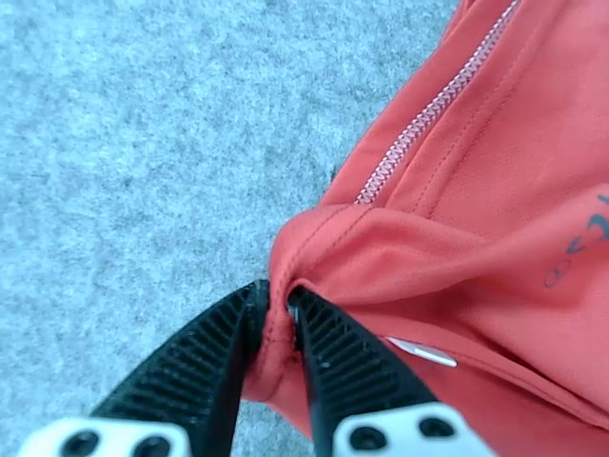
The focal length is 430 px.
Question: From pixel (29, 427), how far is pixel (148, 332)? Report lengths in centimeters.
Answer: approximately 4.9 cm

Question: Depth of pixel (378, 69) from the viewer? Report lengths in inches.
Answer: approximately 6.7 in

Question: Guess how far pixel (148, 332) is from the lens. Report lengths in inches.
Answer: approximately 5.9 in

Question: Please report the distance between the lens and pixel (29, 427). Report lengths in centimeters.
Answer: approximately 14.4 cm

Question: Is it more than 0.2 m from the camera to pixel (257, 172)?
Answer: no

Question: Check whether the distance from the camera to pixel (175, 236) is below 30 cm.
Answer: yes

